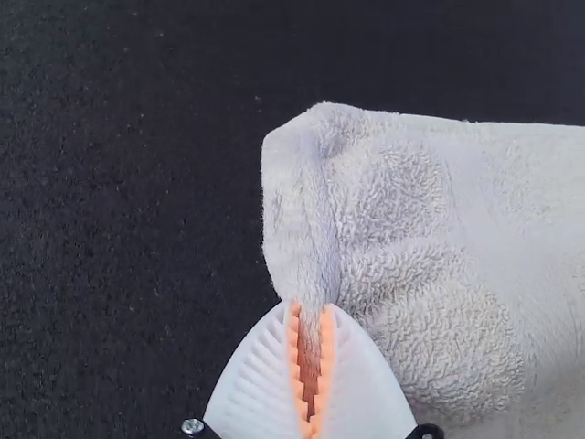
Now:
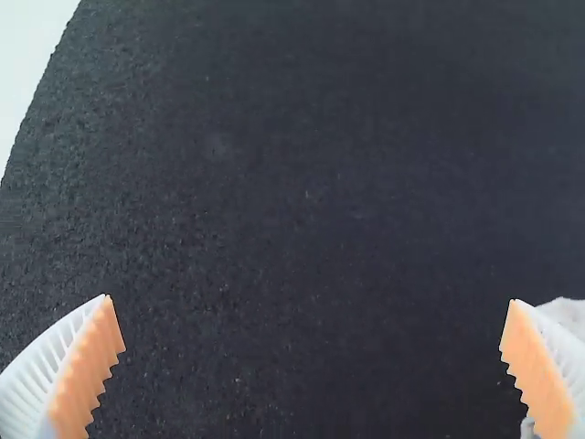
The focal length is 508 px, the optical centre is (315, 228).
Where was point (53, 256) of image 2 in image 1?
out of view
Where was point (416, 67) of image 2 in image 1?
[306, 16]
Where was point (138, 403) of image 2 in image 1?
out of view
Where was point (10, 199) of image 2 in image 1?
out of view
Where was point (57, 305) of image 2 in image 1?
out of view
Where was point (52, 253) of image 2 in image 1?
out of view
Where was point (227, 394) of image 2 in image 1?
out of view
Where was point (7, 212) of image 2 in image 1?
out of view
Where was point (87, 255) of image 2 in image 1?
out of view
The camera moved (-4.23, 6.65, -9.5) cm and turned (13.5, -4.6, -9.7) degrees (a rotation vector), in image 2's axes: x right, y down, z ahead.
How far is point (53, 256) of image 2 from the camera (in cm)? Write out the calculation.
Match in image 1: out of view, so can't triangulate
Depth ~ 20.9 cm
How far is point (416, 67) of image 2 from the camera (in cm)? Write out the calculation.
Match in image 1: (306, 16)
Lens distortion: too large to triangulate
Depth ~ 31.6 cm
